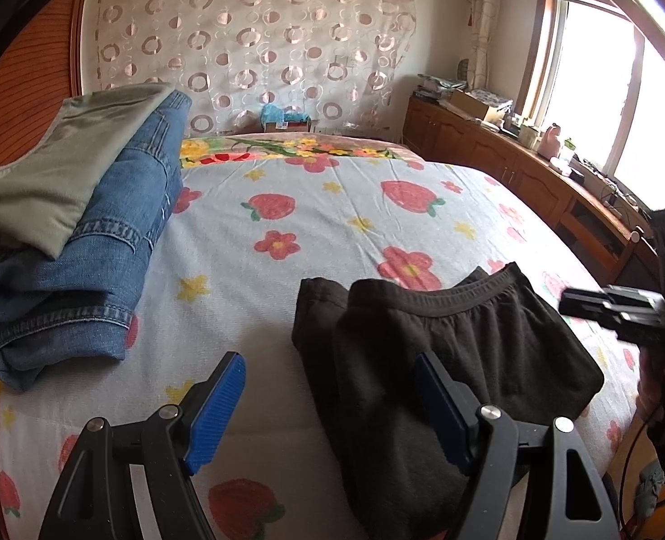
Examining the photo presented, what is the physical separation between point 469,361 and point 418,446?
6.1 centimetres

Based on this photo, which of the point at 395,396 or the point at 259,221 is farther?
the point at 259,221

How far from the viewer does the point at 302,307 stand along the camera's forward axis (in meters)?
0.154

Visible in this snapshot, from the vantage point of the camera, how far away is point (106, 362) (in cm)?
12.3

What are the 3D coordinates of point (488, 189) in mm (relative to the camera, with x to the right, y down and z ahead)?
(259, -139, 401)

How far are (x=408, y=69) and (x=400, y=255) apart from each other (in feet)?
7.174

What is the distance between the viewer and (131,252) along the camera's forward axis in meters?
0.135

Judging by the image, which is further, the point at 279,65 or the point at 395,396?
the point at 279,65

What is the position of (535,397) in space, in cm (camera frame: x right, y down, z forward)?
(13.5, 8.2, 13.4)

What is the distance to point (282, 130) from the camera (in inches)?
63.75

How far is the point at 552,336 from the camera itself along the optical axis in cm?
15.9

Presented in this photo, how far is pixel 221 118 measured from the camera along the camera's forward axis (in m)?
1.623

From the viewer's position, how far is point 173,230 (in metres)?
0.218

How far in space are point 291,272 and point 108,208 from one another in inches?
5.25

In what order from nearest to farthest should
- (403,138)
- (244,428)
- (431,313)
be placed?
(244,428) → (431,313) → (403,138)

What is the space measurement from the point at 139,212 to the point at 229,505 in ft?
0.557

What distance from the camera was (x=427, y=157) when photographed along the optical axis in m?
1.887
